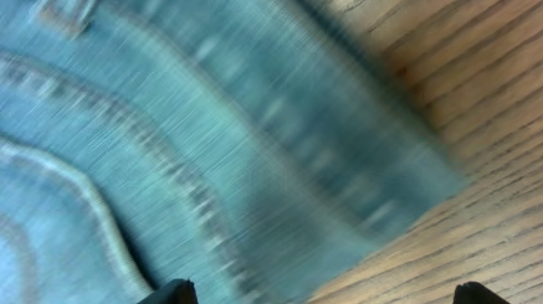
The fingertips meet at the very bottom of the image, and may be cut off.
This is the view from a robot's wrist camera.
sideways offset of the jeans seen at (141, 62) from fingertips (centimeters; count right as positive) ... -8.2
camera depth of the jeans (centimeters) ... 18.0
EE vertical move in image to aim at the jeans ... up
